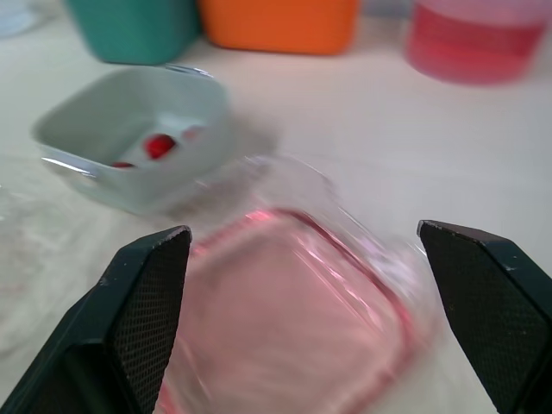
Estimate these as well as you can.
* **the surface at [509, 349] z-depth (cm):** 6.5
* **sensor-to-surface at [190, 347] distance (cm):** 21.1
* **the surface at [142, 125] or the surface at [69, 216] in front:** surface at [69, 216]
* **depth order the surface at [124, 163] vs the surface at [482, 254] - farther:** surface at [124, 163]
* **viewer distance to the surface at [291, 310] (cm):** 22.5
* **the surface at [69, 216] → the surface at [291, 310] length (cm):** 21.4
